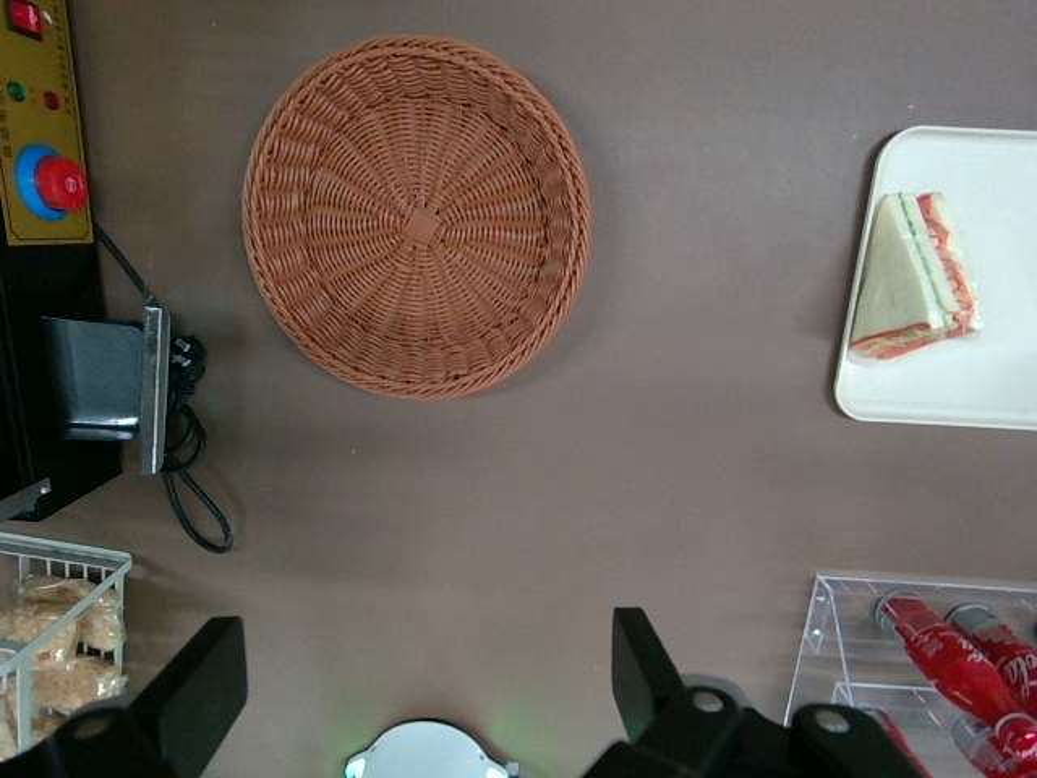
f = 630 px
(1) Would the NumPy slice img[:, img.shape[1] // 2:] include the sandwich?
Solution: yes
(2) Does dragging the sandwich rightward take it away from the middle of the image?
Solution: yes
